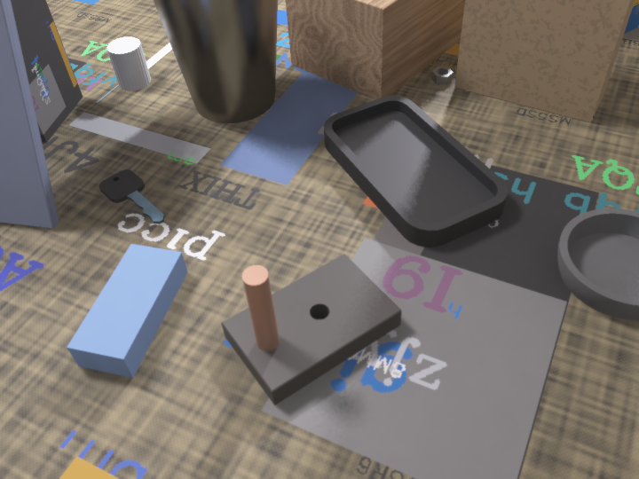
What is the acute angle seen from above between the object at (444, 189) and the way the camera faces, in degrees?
25
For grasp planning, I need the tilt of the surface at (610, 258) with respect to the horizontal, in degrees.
0
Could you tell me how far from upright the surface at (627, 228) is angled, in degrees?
13
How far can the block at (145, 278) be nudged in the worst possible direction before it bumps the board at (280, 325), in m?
0.034
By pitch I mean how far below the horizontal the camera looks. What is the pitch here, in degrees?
47
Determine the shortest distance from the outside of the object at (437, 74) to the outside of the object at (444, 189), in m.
0.043
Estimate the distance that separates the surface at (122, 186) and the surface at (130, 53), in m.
0.115
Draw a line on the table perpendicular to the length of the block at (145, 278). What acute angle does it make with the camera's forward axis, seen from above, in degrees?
76
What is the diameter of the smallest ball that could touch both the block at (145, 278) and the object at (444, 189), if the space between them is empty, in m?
0.113
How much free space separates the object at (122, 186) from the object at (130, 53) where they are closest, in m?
0.094
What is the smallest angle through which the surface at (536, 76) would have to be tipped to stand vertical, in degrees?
0
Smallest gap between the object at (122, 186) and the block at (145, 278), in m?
0.030
